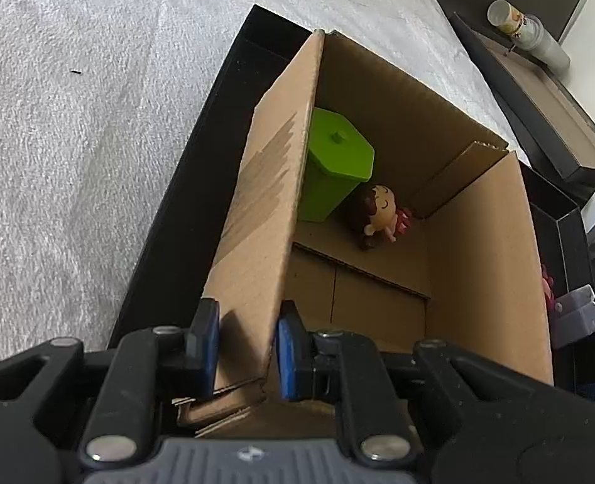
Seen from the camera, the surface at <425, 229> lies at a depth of 31 cm.
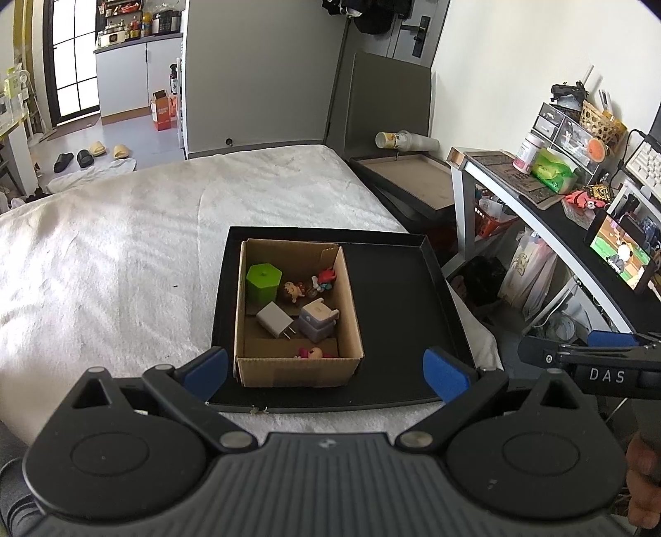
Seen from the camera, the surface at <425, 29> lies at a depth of 86 cm.
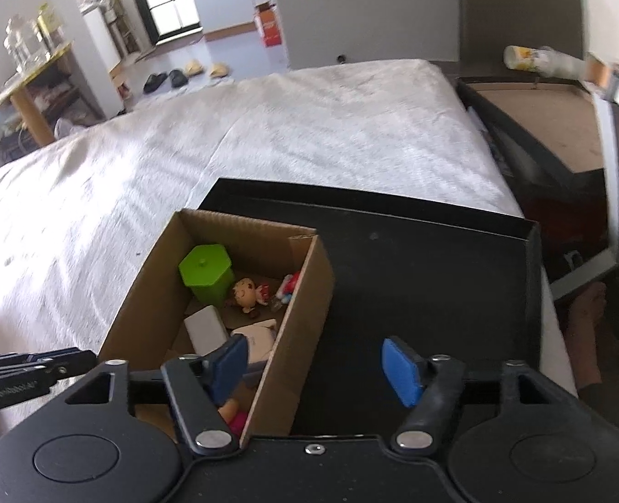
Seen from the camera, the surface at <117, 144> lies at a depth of 58 cm.
